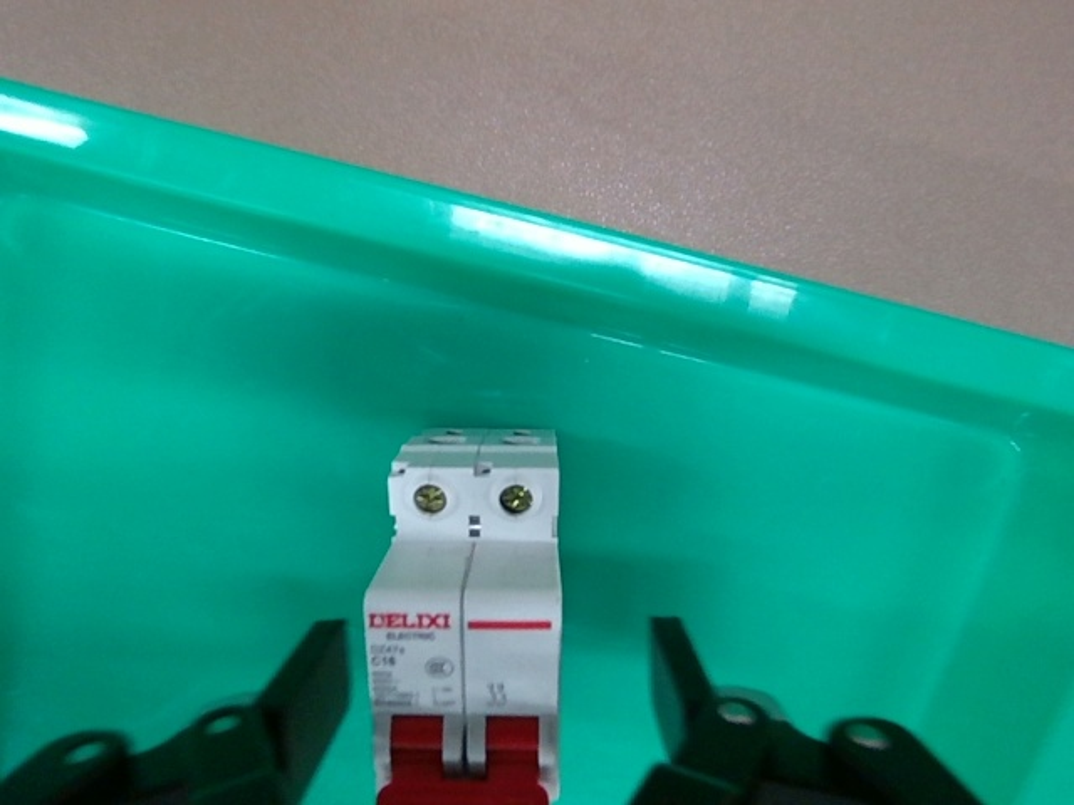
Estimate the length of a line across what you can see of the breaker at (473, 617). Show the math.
Real size ~ 3.5 cm
Edges: (364, 617), (561, 617)
Apparent size = 561 - 364 = 197 px
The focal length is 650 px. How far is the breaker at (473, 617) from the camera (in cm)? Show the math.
Distance = focal length * real size / apparent size = 650 * 3.5 / 197 = 11.5 cm
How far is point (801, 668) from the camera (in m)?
0.191
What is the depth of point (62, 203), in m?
0.163
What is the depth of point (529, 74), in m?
0.157
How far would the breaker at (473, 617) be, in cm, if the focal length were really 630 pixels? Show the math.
Distance = focal length * real size / apparent size = 630 * 3.5 / 197 = 11.2 cm
